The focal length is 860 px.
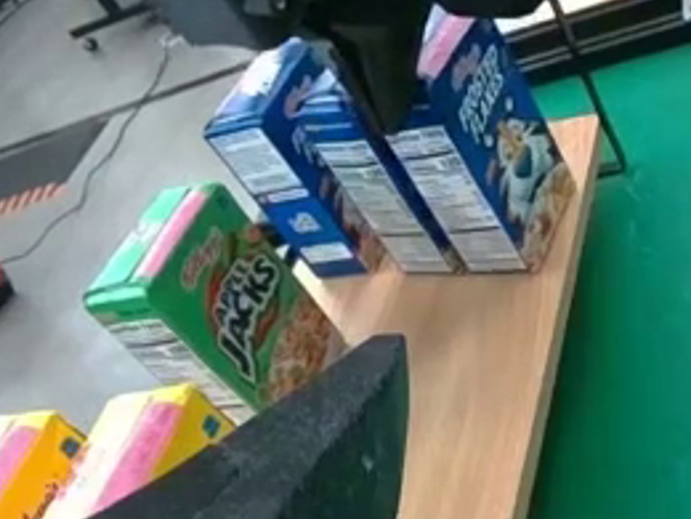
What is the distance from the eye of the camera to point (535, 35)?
683 millimetres

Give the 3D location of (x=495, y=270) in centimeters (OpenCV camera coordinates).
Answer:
(8.2, 0.6, 46.4)

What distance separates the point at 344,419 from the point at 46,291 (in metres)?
2.900

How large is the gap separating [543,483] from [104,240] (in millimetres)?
2622

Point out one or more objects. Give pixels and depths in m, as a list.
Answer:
- green box (205,288): 0.411 m

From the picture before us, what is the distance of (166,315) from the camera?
1.285ft

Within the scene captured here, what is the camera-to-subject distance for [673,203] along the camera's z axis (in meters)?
0.488

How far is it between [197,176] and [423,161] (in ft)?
8.290

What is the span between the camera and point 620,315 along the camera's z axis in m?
0.451

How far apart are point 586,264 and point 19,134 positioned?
155.89 inches

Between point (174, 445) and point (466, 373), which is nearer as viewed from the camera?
point (174, 445)

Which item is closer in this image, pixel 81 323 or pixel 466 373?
pixel 466 373

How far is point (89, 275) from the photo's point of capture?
9.088 ft

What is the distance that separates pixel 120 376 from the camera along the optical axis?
2279 millimetres

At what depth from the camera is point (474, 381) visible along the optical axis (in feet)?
1.365

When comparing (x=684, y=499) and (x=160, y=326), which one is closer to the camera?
(x=684, y=499)

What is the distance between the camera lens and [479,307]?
17.75 inches

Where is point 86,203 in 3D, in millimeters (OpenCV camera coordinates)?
(-875, -198, 3169)
